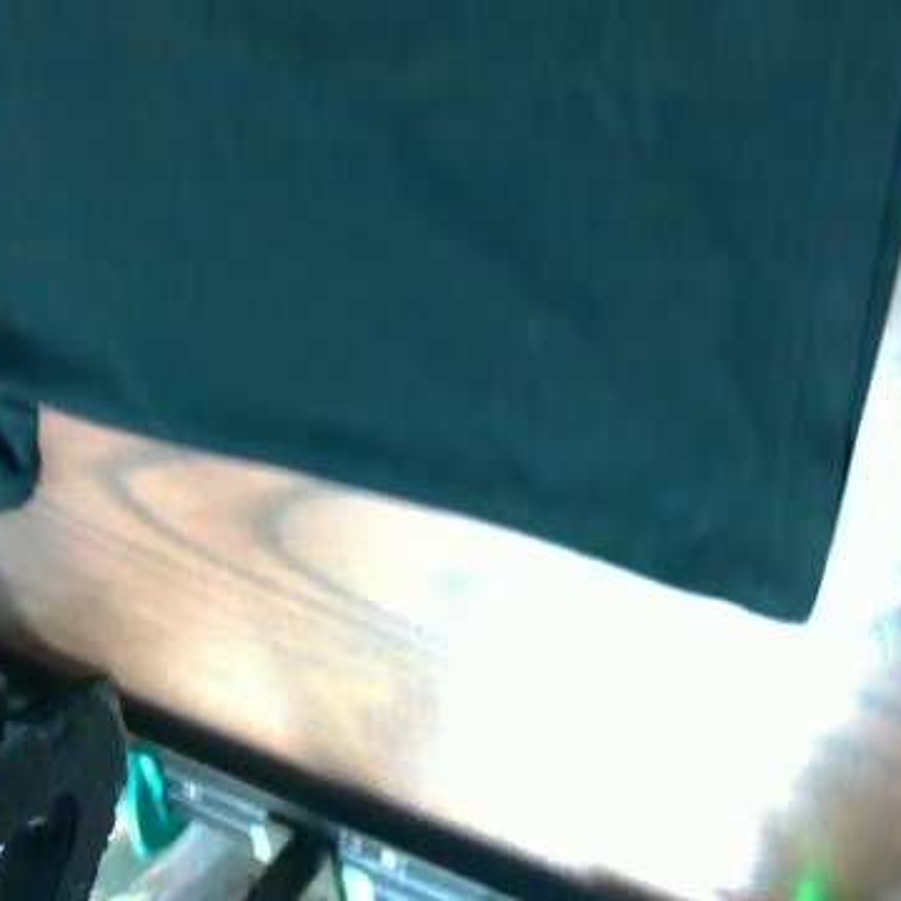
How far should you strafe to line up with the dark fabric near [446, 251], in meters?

left by 0.025 meters

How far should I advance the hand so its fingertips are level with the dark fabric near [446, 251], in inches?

approximately 7.6 inches

